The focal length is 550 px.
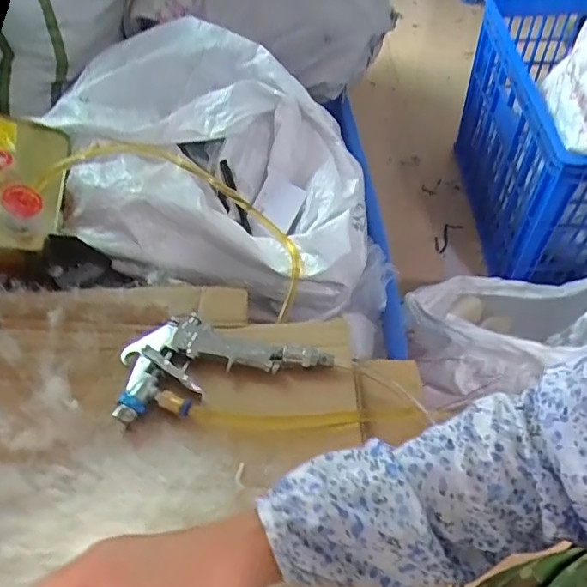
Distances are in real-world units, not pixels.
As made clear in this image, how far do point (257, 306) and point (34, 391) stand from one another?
316mm

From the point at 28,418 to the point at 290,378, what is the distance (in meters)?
0.25

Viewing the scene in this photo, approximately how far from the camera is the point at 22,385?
0.54 metres

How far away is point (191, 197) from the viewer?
0.68 metres

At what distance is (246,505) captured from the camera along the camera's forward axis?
476 mm

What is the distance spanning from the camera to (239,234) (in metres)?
0.70

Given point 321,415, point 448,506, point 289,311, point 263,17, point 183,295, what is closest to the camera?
point 448,506

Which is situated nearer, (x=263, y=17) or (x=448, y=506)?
(x=448, y=506)

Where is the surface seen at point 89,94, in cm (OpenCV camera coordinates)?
(-29.5, -28.8, 79.4)

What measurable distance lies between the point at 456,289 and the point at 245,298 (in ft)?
2.67

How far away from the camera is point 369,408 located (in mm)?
548

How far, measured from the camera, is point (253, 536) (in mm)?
285

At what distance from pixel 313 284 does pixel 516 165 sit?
2.747 feet

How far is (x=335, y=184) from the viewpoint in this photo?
0.76 meters

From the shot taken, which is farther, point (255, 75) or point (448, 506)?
point (255, 75)

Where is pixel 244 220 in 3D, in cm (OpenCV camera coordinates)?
(-7.0, -10.4, 77.8)

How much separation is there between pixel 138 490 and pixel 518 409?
331mm

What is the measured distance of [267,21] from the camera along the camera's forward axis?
1.07m

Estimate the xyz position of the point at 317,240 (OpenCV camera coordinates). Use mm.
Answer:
(32, -70, 722)

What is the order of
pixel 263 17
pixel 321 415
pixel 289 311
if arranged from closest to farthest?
pixel 321 415, pixel 289 311, pixel 263 17

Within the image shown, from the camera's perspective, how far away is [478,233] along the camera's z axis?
1.64 m
